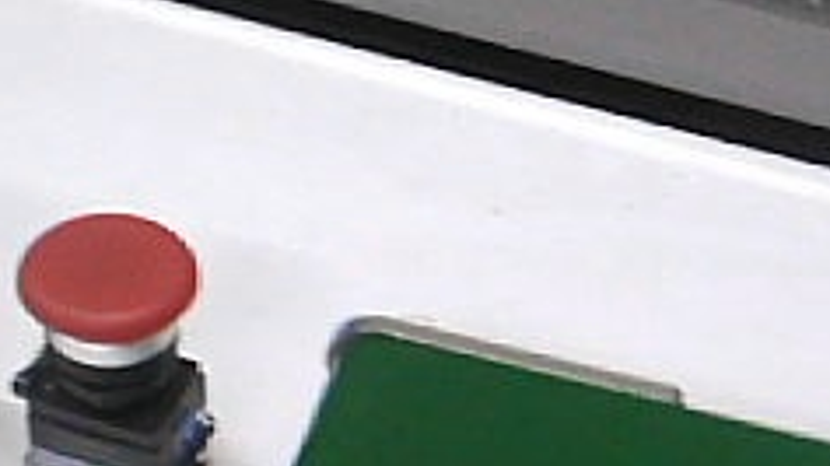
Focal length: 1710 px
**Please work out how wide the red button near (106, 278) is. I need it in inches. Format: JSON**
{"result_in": 1.5}

